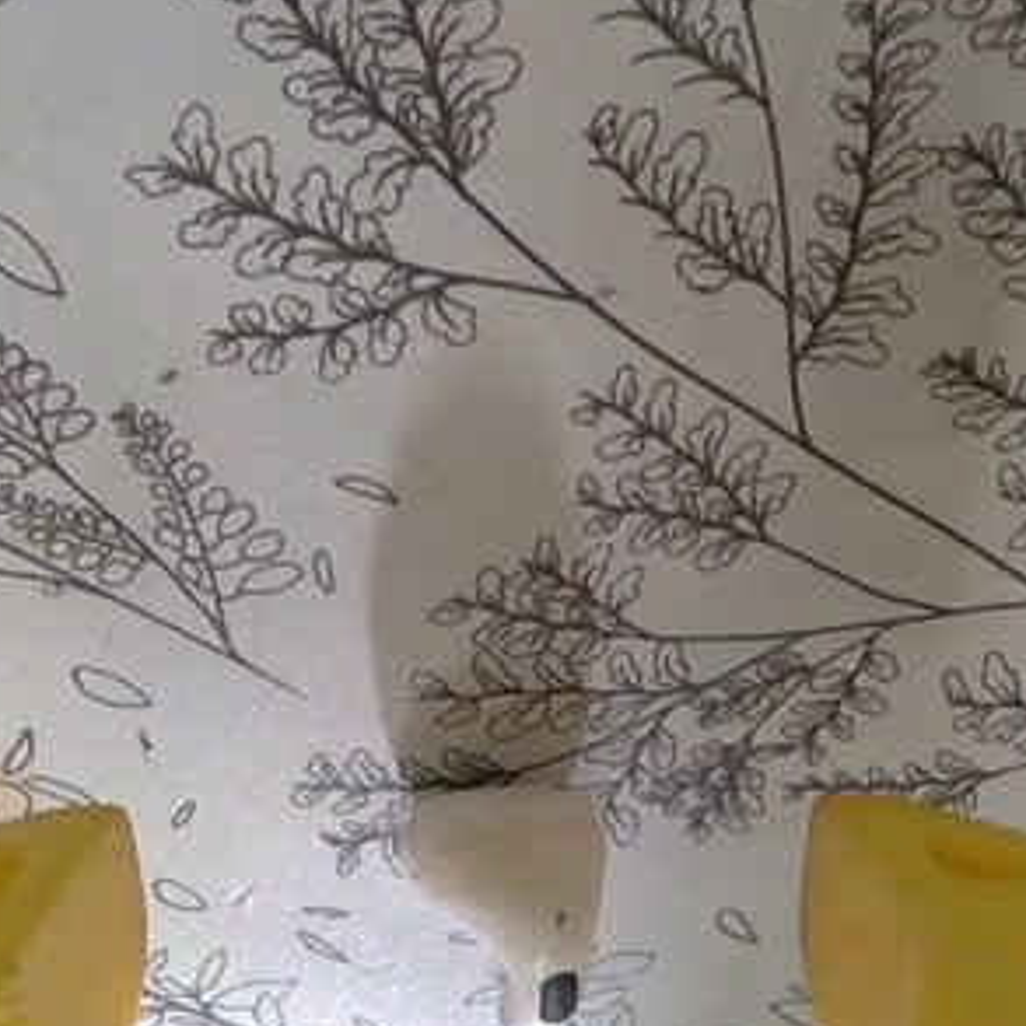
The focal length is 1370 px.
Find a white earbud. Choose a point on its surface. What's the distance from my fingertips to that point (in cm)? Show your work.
Where the fingertips would meet: at (475, 866), depth ~ 9.3 cm
White earbud: at (505, 856), depth ~ 11.2 cm
Forward = object depth - fingertip depth = 11.2 - 9.3 = 1.9 cm
Right of the fingertips ~ 0.3 cm
Down from the fingertips ~ 0.6 cm
Distance = sqrt(forward**2 + right**2 + down**2) = sqrt(1.9**2 + 0.3**2 + 0.6**2) = 2.0 cm
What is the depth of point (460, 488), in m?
0.101
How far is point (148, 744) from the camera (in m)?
0.110
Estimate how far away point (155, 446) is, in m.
0.098
